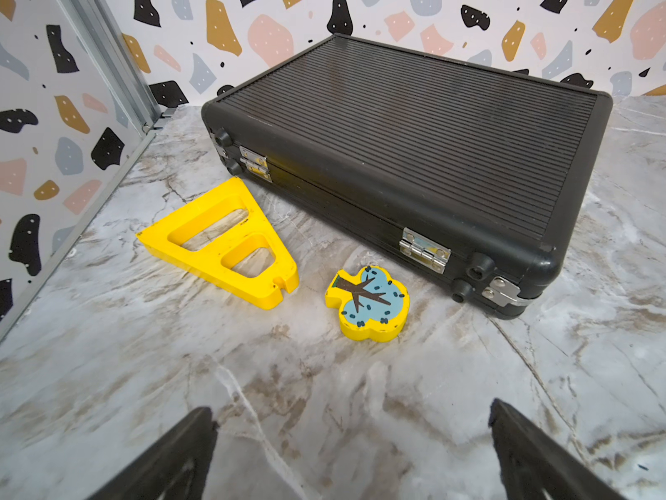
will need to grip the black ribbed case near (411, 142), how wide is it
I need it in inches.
Approximately 11.4 in.

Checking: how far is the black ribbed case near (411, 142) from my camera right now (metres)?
Approximately 0.211 m.

